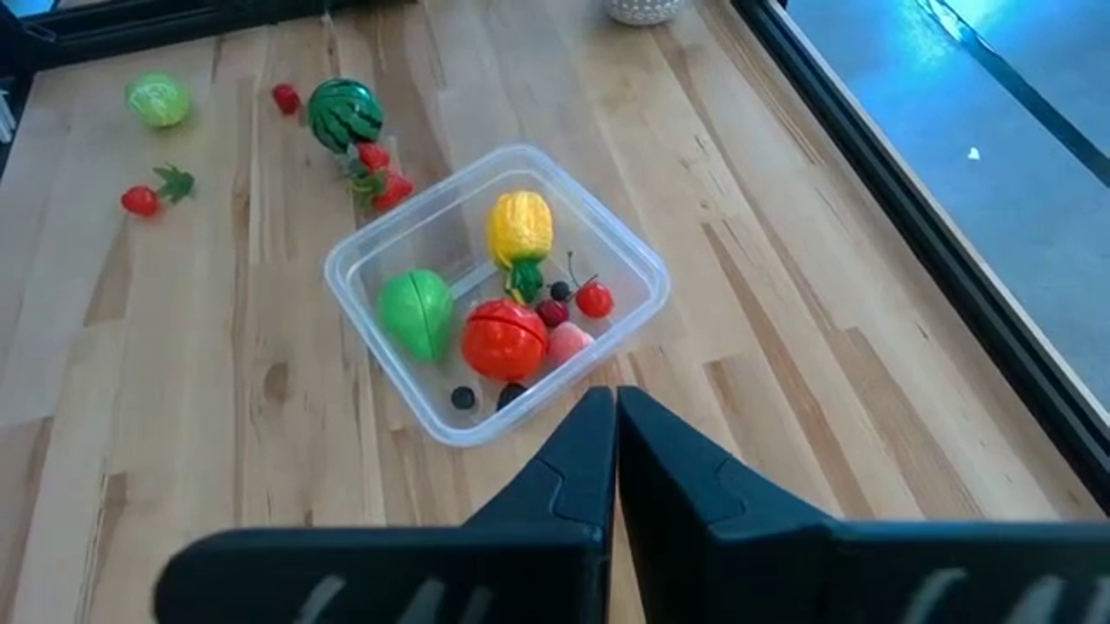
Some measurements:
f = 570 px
From this photo, how wide is the red tomato at (x=507, y=331)?
[1] 2.2 centimeters
[2] 5.2 centimeters
[3] 3.4 centimeters
[2]
Edge to edge, how wide is the green round fruit at (x=344, y=110)?
[1] 5.7 centimeters
[2] 3.2 centimeters
[1]
Taking depth into account, what's the distance between the red tomato at (x=507, y=331) and the pink ball at (x=568, y=338)?
[1] 22.0 centimeters
[2] 4.6 centimeters
[3] 2.1 centimeters
[4] 10.0 centimeters
[2]
From this vantage point, how far off is the green ball at (x=156, y=92)?
[1] 25.5 centimeters
[2] 49.5 centimeters
[2]
Is the red tomato at (x=507, y=331) or is the green round fruit at (x=344, y=110) the farther one from the camera?
[1] the green round fruit
[2] the red tomato
[1]
At what distance from the camera does the pink ball at (x=568, y=338) appear?
[1] 10.2 centimeters
[2] 19.6 centimeters
[3] 37.6 centimeters
[4] 5.3 centimeters
[3]
